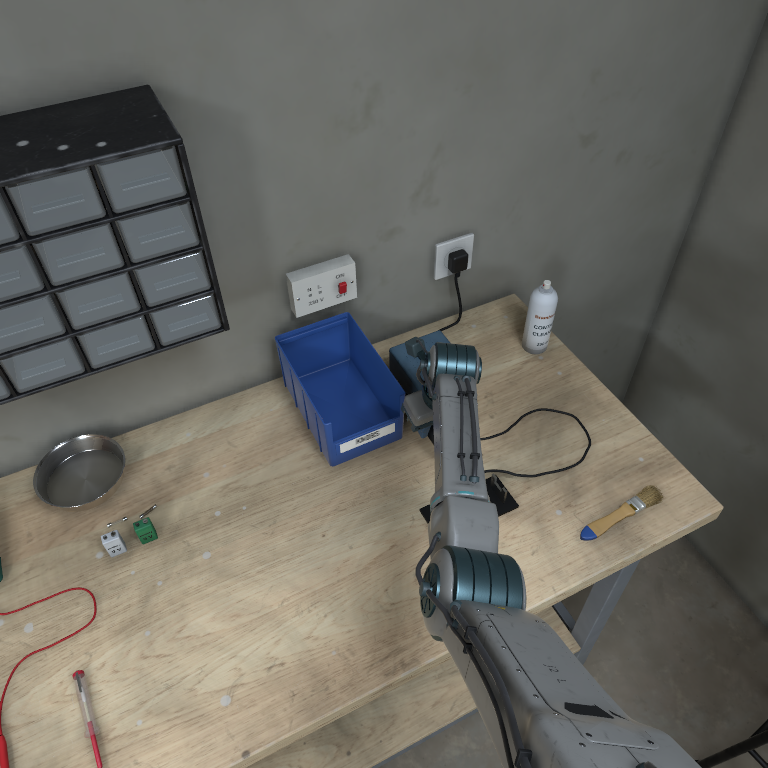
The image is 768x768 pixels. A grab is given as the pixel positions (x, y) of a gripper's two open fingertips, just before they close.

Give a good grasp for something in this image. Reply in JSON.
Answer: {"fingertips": [[134, 539], [159, 527]]}

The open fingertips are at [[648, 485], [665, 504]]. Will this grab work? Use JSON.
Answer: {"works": false, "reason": "off_balance"}

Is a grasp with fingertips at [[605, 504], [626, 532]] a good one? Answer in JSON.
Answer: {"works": true}

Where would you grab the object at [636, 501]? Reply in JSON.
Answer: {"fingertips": [[612, 505], [629, 525]]}

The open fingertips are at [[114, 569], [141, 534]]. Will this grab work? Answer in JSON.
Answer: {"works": false, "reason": "slips"}

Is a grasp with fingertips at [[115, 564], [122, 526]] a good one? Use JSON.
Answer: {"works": true}

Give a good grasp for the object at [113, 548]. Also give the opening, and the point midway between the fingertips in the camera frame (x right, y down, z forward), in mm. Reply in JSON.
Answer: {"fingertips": [[99, 562], [127, 528]], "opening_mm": 66, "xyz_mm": [-428, 256, 1079]}

